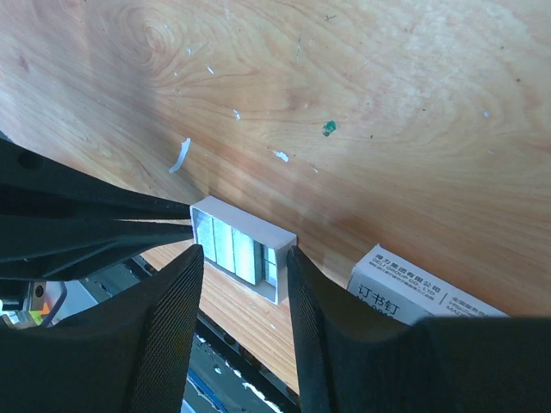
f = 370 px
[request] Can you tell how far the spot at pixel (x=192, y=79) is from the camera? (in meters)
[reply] 0.159m.
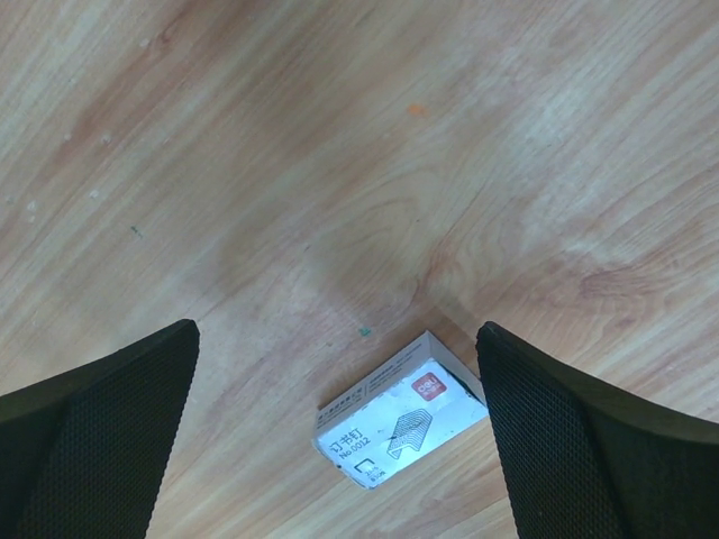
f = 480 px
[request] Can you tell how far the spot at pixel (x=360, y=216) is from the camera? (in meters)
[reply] 0.148m.
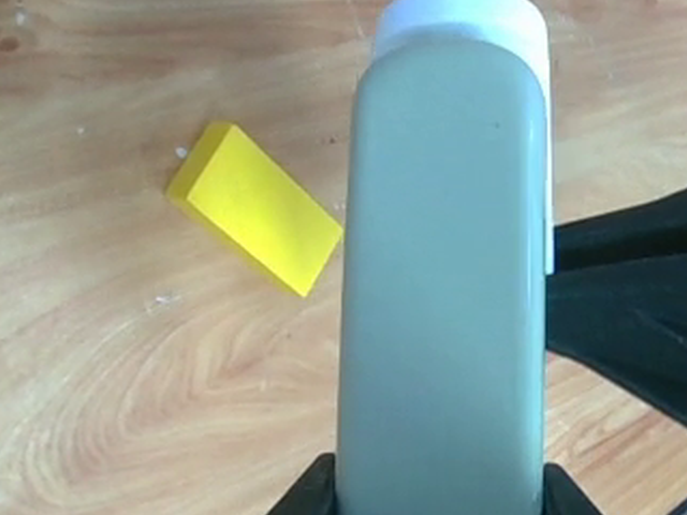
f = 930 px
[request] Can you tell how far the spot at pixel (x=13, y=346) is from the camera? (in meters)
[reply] 0.234m.
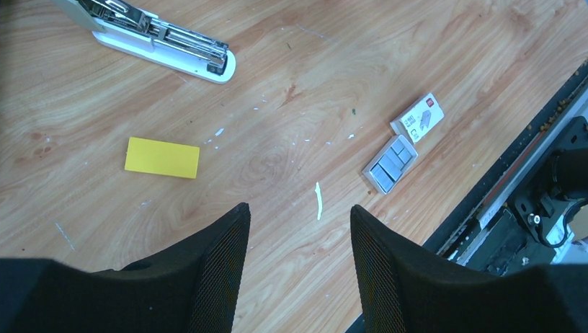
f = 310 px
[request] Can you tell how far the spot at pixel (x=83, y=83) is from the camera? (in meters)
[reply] 0.231m.
